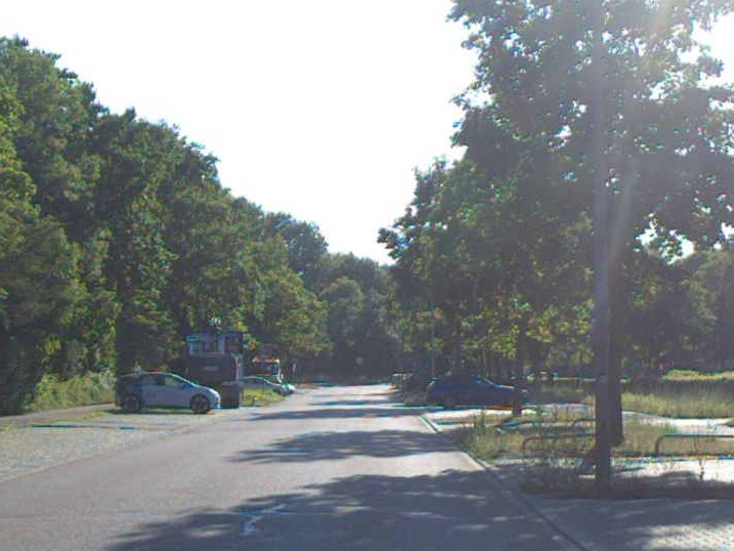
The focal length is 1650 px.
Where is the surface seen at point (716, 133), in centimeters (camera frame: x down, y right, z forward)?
(-264, 685, 3262)

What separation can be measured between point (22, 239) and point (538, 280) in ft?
84.7

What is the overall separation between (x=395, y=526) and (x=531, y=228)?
50.6 feet

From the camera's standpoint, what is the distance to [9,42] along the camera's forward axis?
260ft

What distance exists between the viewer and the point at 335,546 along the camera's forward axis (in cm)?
1445

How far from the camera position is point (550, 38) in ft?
101

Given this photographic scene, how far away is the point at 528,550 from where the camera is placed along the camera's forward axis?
14.4 meters

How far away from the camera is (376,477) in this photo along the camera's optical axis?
77.0 ft

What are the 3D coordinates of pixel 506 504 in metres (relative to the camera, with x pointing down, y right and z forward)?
(2.56, 1.64, 19.29)

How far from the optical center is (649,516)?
17.2 metres

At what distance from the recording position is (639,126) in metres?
30.5

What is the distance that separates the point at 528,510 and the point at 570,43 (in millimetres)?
14441

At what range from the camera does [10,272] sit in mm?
56743

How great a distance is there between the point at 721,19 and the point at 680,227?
4.78 m

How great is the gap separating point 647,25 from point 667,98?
163 centimetres

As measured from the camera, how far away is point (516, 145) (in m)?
31.9

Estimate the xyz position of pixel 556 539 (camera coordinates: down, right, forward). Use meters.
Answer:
(2.36, 1.78, 15.41)
